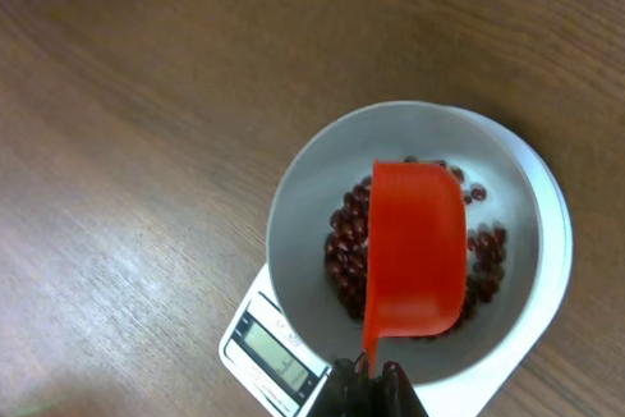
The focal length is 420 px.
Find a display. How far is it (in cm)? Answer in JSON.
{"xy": [269, 349], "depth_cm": 26.6}
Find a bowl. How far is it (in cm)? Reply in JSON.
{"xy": [391, 129], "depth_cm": 19.4}
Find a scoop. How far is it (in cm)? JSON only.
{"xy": [417, 256], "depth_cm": 10.1}
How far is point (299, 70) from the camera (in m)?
0.30
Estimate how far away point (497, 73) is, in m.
0.25
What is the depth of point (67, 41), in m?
0.39
